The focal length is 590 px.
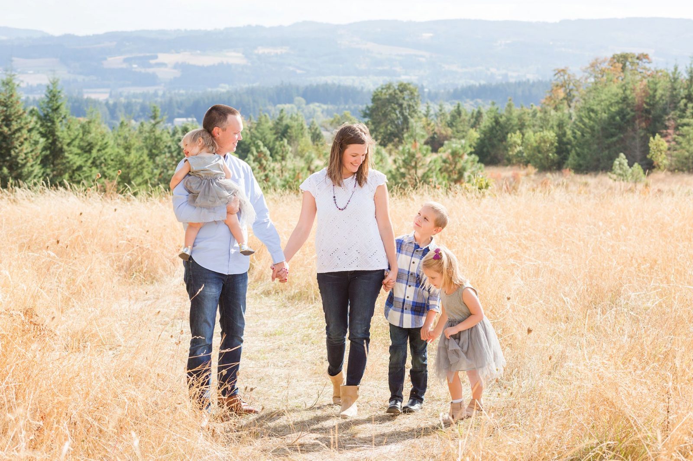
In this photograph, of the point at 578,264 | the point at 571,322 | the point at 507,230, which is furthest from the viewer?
the point at 507,230

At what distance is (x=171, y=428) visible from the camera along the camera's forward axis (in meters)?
2.48

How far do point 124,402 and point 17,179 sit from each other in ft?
98.8

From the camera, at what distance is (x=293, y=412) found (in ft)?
11.2

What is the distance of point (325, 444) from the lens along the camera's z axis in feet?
9.18

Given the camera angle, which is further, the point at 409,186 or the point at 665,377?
the point at 409,186

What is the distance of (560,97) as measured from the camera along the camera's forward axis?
6003 centimetres

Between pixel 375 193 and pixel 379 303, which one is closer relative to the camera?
pixel 375 193

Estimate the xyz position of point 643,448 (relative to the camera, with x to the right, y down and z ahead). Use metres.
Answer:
(1.18, 0.86, 2.32)

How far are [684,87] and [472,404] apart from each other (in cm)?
4234

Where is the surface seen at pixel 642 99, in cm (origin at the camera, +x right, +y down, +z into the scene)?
(1959, -867, 3878)

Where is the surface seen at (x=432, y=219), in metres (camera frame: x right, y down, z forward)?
(0.46, -0.06, 3.11)

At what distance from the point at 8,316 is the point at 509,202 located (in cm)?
594

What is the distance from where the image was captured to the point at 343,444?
2.94m

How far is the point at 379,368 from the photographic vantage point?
4082 mm

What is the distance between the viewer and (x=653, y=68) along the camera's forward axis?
56.4 m

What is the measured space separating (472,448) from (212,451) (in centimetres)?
107

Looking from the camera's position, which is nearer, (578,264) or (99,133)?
(578,264)

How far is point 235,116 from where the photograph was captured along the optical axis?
2.95m

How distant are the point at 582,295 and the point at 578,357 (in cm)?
132

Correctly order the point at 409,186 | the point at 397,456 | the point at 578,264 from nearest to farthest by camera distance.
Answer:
the point at 397,456 < the point at 578,264 < the point at 409,186

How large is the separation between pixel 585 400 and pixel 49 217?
19.4 feet

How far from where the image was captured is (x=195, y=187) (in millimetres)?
2867
